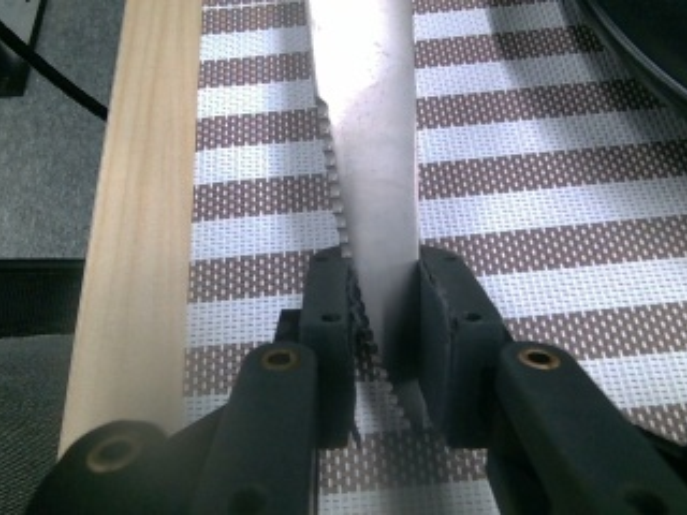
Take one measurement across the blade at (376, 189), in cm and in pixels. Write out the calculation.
Actual span ~ 1.6 cm
Endpoints: (331, 192), (415, 187)
Apparent span = sqrt((415 - 331)**2 + (192 - 187)**2) = 84 px
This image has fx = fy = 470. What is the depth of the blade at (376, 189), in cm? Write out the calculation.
Distance from the camera = focal length * actual span / apparent span = 470 * 1.6 / 84 = 9.0 cm
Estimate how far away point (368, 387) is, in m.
0.090
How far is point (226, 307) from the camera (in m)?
0.115
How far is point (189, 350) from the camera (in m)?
0.111
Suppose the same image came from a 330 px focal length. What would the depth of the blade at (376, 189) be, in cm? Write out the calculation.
Distance from the camera = focal length * actual span / apparent span = 330 * 1.6 / 84 = 6.3 cm
